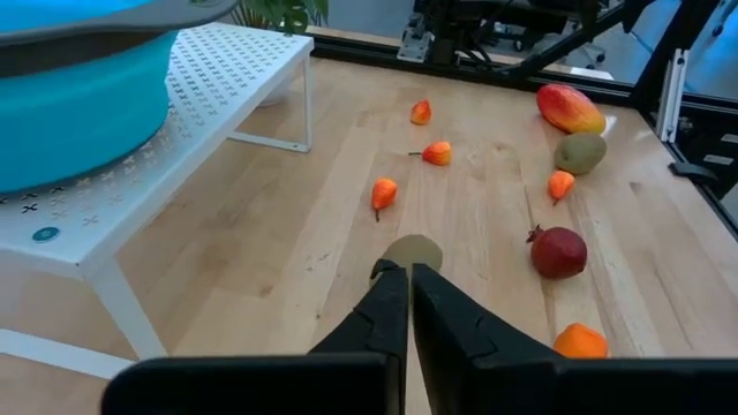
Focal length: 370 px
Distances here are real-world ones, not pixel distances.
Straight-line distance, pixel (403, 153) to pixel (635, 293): 295 mm.
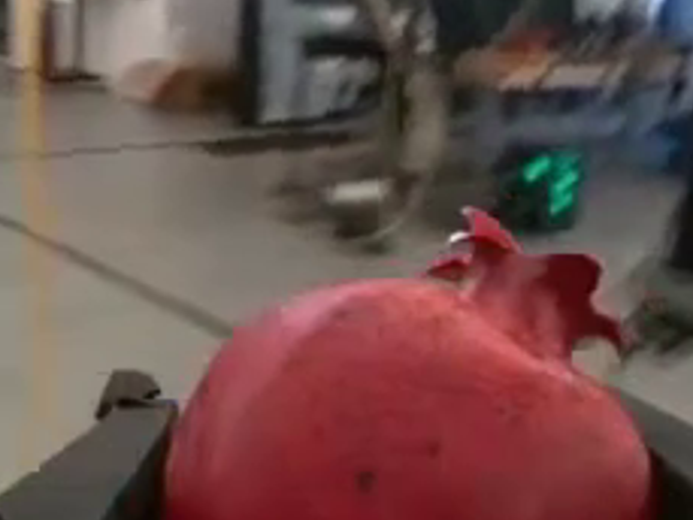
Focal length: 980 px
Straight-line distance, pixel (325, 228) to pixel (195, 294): 1207 mm.
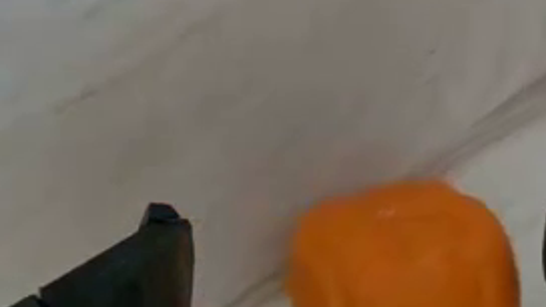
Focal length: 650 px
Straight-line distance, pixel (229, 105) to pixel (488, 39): 56 mm.
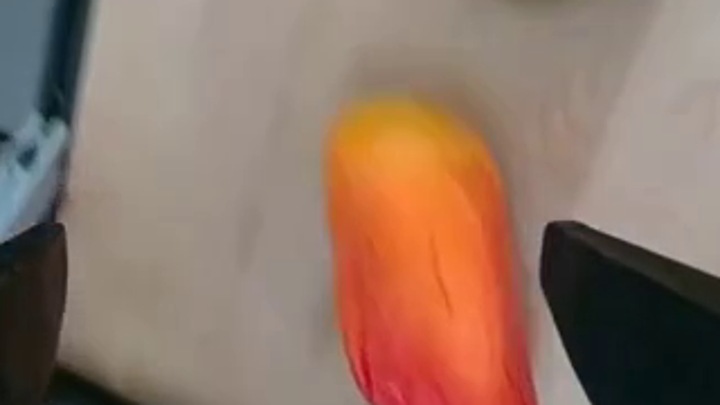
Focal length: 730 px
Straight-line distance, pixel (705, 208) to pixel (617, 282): 151 mm.
